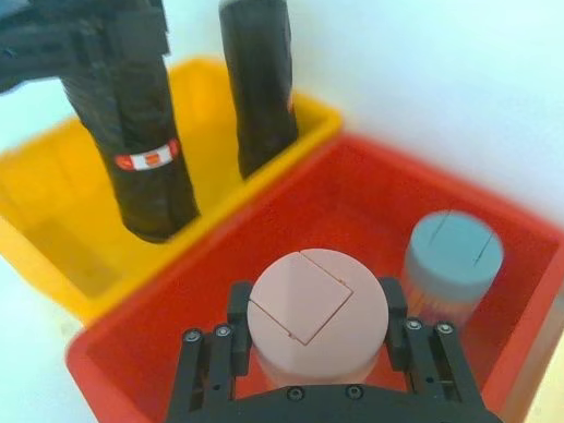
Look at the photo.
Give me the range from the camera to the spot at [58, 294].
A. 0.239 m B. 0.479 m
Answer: A
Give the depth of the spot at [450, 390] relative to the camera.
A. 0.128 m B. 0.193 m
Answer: A
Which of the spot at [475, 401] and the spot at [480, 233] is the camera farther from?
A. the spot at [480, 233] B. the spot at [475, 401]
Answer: A
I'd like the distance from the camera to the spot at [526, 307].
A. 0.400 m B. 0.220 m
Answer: B
